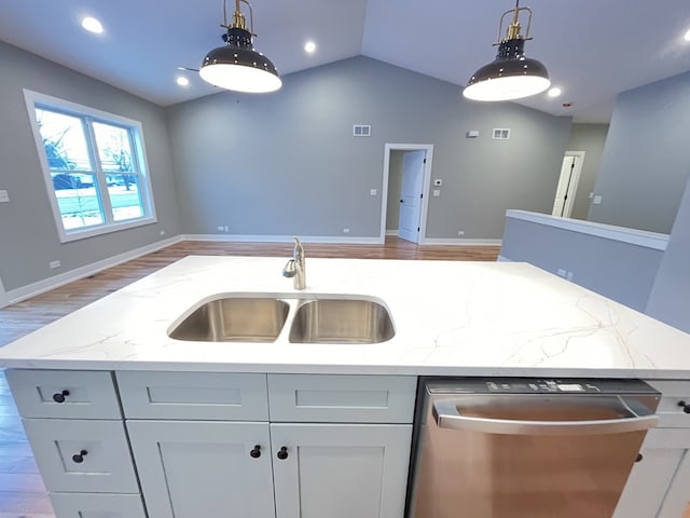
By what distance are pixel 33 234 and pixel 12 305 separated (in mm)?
812

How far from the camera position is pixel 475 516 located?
0.83 metres

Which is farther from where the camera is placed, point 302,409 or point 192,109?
point 192,109

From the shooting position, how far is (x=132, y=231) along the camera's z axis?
4.66 metres

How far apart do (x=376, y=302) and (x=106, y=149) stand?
204 inches

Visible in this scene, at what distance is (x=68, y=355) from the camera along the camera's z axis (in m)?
0.73

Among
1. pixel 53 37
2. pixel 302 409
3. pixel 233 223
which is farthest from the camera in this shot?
pixel 233 223

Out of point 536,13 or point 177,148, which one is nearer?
point 536,13

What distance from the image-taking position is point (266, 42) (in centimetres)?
394

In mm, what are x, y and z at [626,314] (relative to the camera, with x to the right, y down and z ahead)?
(1046, 206, 1026)

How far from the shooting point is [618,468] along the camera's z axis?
0.78 m

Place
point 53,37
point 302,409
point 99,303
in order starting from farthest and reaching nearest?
point 53,37, point 99,303, point 302,409

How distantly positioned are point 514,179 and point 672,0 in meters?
3.26

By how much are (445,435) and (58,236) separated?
4739 millimetres

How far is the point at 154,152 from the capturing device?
16.9 ft

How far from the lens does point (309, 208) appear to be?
5.83 meters

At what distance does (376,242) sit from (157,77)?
4.63 metres

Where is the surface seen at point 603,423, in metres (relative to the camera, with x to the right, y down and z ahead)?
(0.64, 0.41, 0.68)

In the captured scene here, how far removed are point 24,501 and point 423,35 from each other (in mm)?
5779

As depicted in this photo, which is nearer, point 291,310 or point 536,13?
point 291,310

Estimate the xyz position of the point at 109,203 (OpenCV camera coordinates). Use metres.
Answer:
(-3.62, -0.85, 4.25)

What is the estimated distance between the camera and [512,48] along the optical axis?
1.25m

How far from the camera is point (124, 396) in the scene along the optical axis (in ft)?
2.51
